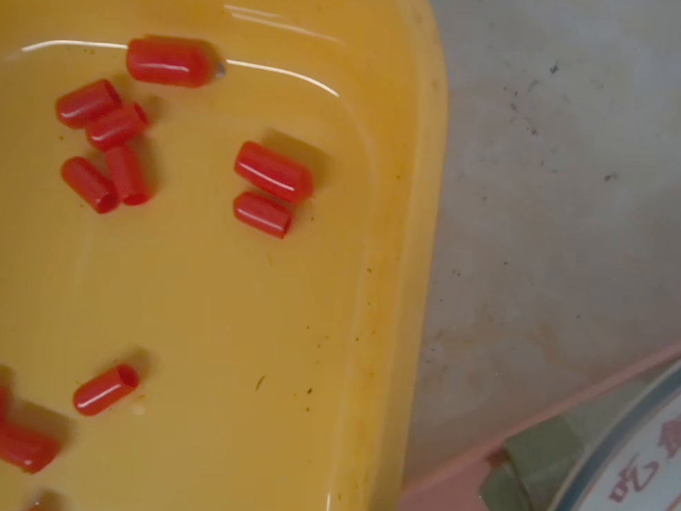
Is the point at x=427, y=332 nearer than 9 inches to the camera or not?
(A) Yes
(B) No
A
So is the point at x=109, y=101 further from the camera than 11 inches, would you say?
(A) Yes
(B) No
B
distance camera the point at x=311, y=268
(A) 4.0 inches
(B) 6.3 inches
B
